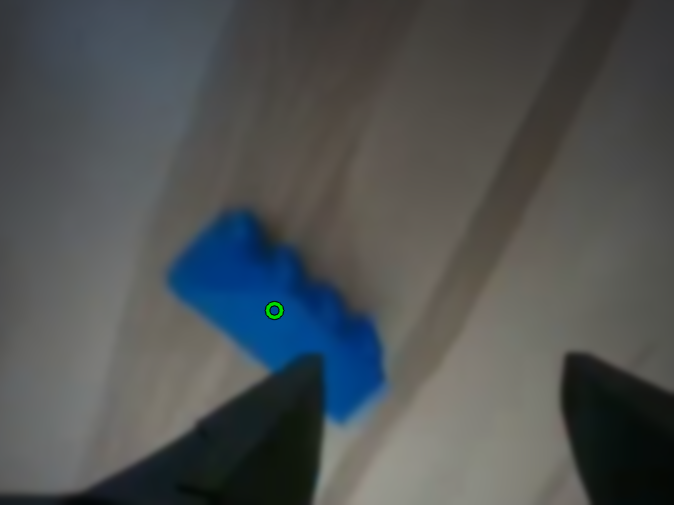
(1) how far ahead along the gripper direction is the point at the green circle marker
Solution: 3.5 cm
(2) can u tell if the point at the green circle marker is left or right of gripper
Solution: left
